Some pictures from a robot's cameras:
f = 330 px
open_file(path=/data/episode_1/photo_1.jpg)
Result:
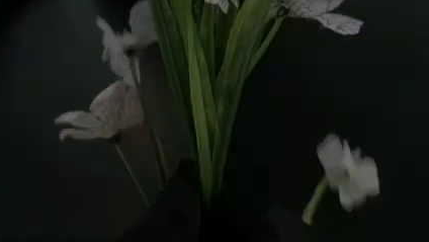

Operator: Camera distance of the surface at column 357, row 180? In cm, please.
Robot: Approximately 19.2 cm.
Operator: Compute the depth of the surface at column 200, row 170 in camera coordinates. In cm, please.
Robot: Approximately 9.5 cm.
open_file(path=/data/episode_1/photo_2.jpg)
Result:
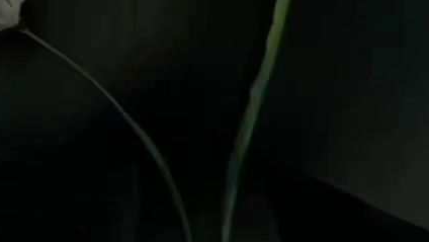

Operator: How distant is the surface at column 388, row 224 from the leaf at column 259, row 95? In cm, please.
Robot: Approximately 5.4 cm.
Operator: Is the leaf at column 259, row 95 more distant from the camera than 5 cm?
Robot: Yes.
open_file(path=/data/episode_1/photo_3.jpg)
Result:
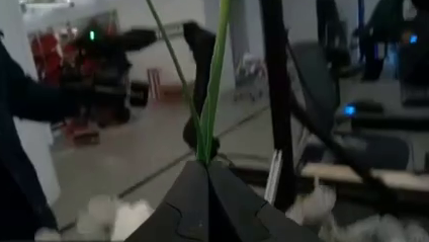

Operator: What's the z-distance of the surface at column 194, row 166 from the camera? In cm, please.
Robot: Approximately 9.9 cm.
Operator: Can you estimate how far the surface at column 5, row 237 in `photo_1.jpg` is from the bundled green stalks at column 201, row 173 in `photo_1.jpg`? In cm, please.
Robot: Approximately 20.7 cm.
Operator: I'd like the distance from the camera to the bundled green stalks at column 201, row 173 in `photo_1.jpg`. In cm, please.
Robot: Approximately 9.3 cm.
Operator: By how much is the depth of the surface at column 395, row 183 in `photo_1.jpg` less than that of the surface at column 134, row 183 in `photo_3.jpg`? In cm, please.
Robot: 282.7 cm.
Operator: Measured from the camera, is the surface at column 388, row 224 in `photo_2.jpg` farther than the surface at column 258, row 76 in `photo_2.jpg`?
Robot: No.
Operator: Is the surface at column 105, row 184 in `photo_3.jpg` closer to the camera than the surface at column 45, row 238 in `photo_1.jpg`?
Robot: No.
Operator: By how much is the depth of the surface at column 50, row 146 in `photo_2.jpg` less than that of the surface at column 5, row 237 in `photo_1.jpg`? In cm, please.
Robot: 12.2 cm.
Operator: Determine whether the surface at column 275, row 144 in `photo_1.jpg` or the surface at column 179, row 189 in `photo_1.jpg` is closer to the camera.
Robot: The surface at column 179, row 189 in `photo_1.jpg`.
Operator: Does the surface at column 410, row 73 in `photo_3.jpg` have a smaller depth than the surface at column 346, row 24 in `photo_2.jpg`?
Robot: No.
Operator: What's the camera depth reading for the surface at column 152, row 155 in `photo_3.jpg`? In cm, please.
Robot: Approximately 364.9 cm.
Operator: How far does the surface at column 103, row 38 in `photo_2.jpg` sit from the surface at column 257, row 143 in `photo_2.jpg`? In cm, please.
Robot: Approximately 6.0 cm.
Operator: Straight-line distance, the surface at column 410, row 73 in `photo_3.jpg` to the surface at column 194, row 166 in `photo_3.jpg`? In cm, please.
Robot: Approximately 36.0 cm.
